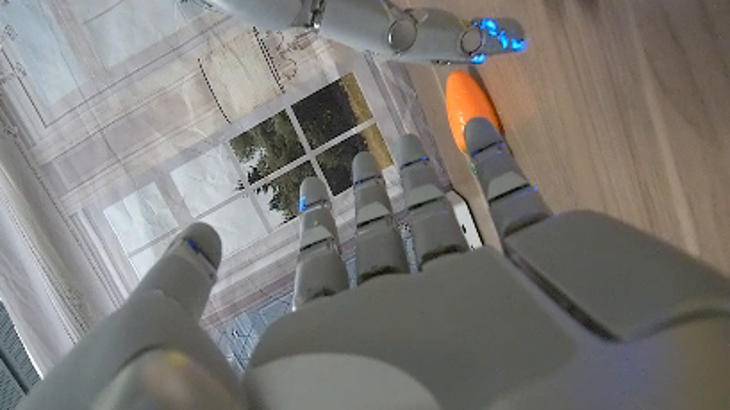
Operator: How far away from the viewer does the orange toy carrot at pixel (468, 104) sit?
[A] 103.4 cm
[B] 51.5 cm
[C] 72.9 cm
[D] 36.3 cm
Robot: [D]
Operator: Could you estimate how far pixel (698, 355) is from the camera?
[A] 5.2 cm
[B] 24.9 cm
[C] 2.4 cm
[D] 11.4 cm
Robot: [A]
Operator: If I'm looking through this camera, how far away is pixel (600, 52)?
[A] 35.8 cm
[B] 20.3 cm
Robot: [B]
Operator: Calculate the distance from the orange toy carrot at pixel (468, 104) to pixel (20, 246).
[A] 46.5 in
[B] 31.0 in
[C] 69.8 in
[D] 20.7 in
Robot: [B]
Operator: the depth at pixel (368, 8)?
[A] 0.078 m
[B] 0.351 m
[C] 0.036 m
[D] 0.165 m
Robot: [D]
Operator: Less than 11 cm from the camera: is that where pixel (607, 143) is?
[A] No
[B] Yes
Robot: [A]
